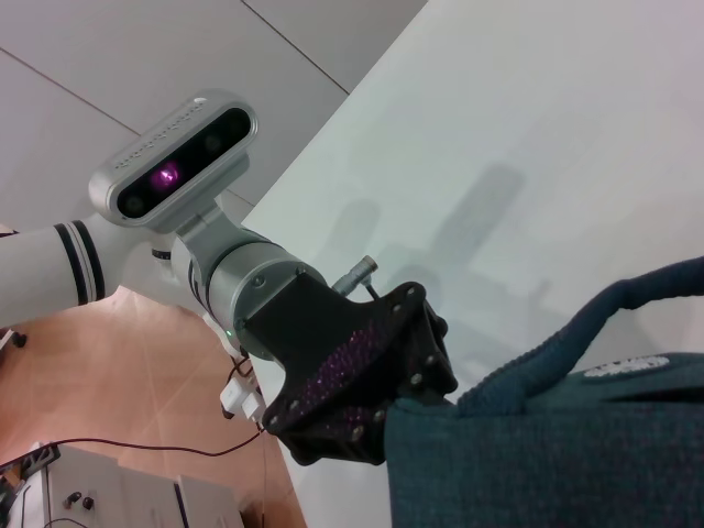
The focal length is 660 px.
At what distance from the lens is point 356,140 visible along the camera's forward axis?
2.367ft

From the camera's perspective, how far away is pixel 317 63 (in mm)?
1365

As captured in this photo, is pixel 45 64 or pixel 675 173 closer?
pixel 675 173

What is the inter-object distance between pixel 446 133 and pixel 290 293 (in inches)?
13.33

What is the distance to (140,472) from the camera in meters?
1.551

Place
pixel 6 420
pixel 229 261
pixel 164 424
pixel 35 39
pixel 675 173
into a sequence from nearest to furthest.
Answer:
pixel 229 261 → pixel 675 173 → pixel 35 39 → pixel 164 424 → pixel 6 420

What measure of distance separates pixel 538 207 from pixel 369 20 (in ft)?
3.108

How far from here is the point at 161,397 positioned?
2238mm

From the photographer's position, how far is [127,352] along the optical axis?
255.5 centimetres

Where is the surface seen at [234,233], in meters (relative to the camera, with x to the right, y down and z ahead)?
(-0.071, -0.020, 0.382)

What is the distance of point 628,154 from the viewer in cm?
47.7

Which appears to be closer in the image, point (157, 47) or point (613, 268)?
point (613, 268)

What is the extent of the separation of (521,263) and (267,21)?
3.103 ft

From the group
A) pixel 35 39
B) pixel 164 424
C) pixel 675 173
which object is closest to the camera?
pixel 675 173

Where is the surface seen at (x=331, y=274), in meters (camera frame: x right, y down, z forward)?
(-0.027, 0.006, 0.641)

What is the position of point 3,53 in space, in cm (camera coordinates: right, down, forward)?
(-60.5, -36.6, 114.3)

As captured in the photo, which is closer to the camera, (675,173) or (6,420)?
(675,173)

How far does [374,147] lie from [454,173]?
0.129 meters

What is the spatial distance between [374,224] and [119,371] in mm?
2153

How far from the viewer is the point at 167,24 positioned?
120.8cm

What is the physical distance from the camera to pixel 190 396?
83.29 inches

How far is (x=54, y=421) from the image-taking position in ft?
8.861

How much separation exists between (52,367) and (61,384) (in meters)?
0.182
